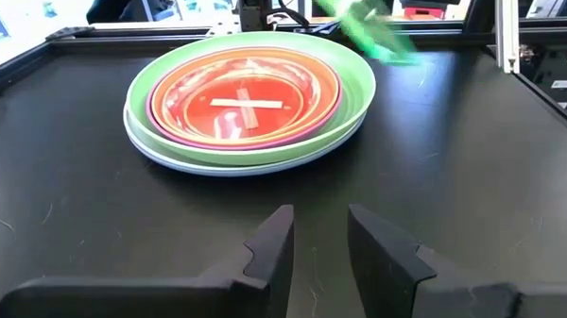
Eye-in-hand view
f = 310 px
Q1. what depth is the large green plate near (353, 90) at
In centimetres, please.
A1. Maybe 33.4 cm.

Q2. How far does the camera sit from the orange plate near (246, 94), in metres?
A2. It's about 0.359 m away.

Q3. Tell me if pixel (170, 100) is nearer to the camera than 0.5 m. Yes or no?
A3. yes

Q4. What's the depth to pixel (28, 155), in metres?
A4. About 0.328 m.

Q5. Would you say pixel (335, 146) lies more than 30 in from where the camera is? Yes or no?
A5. no

